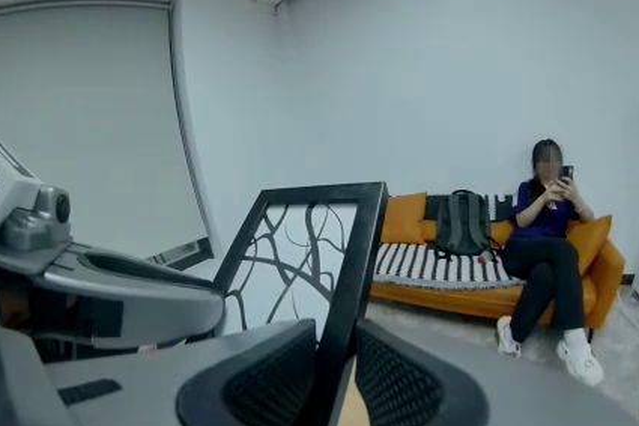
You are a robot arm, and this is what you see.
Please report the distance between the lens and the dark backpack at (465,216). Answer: That's 132.1 centimetres.
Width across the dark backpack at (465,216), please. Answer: It measures about 31.1 centimetres.
